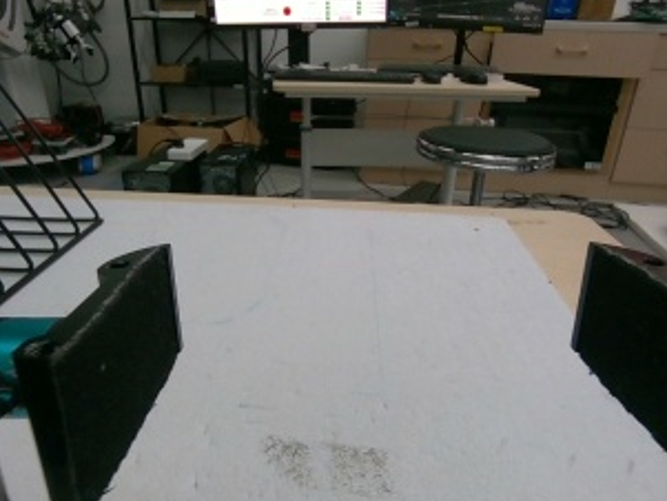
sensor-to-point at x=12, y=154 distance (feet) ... 8.4
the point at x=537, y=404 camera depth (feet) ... 0.7
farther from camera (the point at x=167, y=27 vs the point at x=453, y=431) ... point at x=167, y=27
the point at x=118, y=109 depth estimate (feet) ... 10.8
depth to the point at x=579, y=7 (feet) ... 7.5
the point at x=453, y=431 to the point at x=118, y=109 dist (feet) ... 11.8
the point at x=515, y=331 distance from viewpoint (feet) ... 0.9
